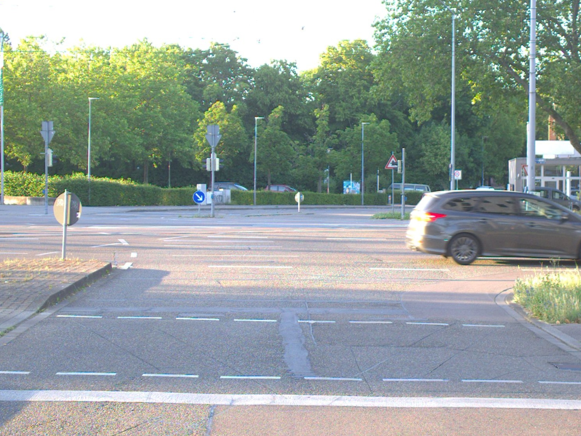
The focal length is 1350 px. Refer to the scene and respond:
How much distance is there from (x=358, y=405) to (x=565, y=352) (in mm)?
4512

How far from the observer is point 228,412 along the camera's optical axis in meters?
9.68

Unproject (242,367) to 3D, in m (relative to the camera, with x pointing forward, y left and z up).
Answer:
(12.08, 0.43, -1.33)

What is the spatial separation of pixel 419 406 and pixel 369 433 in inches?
51.2

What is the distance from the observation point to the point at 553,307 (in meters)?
17.0

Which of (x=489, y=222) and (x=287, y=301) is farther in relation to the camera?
(x=489, y=222)

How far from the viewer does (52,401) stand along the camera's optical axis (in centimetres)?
993

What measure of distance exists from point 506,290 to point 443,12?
179ft

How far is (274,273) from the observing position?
23.7m

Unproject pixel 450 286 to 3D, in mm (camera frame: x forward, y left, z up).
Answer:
(21981, -2614, -1106)

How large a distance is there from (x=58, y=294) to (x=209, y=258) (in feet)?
32.8

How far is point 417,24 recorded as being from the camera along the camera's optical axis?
69.8 meters

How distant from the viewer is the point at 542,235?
2657 centimetres

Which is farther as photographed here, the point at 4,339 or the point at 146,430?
the point at 4,339

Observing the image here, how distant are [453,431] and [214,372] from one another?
334cm

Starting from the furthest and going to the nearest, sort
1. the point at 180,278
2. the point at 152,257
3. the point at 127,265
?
the point at 152,257 → the point at 127,265 → the point at 180,278

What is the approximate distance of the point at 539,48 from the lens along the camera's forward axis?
2580 inches

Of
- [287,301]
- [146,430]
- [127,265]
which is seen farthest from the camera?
[127,265]

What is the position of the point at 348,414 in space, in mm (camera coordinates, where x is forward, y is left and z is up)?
(9601, -412, -1396)

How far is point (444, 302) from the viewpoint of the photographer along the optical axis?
62.6 ft

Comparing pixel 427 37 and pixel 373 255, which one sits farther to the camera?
pixel 427 37

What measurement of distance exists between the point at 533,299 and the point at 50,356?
8.40 m

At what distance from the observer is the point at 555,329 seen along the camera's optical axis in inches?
631
